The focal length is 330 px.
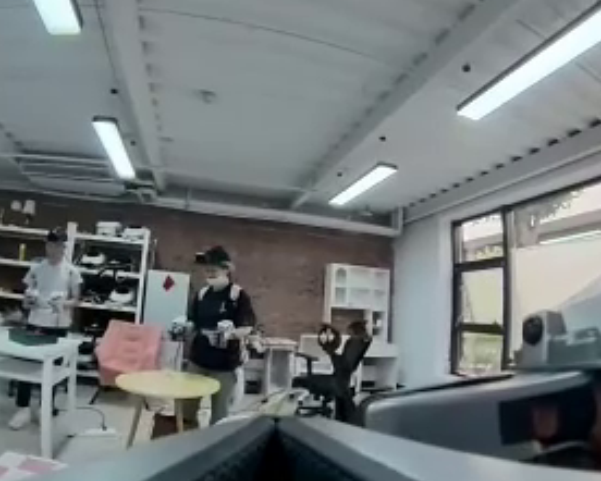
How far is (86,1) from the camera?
4.918 feet

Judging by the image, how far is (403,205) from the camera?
205.38 inches

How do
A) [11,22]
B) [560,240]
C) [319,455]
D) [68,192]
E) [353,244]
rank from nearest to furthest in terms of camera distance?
1. [319,455]
2. [11,22]
3. [560,240]
4. [68,192]
5. [353,244]

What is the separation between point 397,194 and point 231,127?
2687 mm

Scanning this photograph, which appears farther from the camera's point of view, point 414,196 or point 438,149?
point 414,196

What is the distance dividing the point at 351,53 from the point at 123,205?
3.605 meters

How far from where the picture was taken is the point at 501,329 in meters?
3.718

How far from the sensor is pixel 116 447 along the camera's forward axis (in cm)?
194.8

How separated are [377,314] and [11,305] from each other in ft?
17.044

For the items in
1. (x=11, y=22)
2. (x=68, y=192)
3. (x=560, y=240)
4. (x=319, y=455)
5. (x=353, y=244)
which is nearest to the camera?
(x=319, y=455)

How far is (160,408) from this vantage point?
9.007 ft

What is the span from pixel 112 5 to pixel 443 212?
4.538 m

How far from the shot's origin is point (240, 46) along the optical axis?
80.50 inches

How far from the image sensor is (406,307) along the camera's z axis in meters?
4.976

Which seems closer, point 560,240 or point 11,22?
point 11,22

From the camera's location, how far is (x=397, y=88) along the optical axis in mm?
2369

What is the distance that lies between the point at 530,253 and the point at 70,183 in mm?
5922

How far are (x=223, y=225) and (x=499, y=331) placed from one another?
392.7 centimetres

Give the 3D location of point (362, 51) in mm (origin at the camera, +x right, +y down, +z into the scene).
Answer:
(433, -1268, 2061)

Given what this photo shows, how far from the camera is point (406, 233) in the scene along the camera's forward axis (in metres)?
5.234

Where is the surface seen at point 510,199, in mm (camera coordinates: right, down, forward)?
(2525, -512, 3676)

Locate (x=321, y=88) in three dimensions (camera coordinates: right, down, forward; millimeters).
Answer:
(177, -1198, 2488)

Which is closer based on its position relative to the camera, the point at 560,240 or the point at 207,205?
the point at 560,240
